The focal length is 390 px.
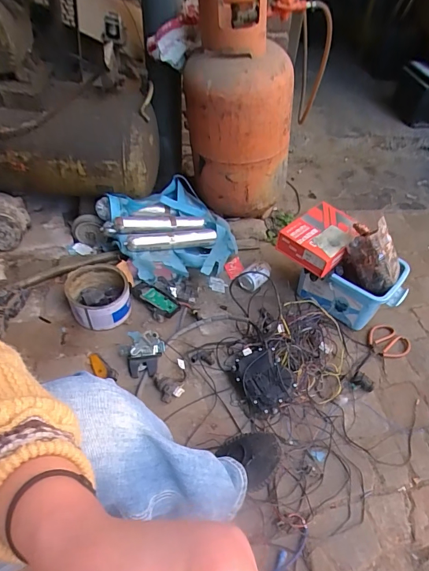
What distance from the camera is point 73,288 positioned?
103.0 cm

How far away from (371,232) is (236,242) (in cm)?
44.4

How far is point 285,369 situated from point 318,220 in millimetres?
403

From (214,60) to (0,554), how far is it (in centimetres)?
106.7

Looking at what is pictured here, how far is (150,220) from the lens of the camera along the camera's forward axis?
1183 mm

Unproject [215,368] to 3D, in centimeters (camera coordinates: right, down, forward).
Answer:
(0.3, 21.0, 95.0)

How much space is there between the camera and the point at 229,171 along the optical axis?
120.9 centimetres

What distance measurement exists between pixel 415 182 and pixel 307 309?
3.282ft

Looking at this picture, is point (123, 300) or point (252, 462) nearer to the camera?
point (252, 462)

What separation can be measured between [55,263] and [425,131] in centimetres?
166.2

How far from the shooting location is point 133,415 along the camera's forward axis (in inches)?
14.50

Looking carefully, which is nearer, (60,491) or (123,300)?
(60,491)

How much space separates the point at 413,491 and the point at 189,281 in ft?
2.50

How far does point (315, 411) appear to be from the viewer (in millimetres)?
857

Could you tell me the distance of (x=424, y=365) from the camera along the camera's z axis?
3.218ft

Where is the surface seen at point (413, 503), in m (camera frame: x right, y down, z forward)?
(0.410, 0.450, 0.731)

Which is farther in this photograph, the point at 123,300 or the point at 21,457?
the point at 123,300

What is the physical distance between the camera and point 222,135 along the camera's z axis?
111.4 cm

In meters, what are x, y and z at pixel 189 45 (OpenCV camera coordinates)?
(-0.062, -0.626, 1.129)

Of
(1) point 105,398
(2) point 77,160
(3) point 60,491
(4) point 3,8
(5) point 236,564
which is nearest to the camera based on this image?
(5) point 236,564

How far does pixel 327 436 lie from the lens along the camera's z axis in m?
0.81

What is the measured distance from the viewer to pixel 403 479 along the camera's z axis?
0.76 metres

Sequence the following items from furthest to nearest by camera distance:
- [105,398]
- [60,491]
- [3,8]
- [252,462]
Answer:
[3,8] → [252,462] → [105,398] → [60,491]
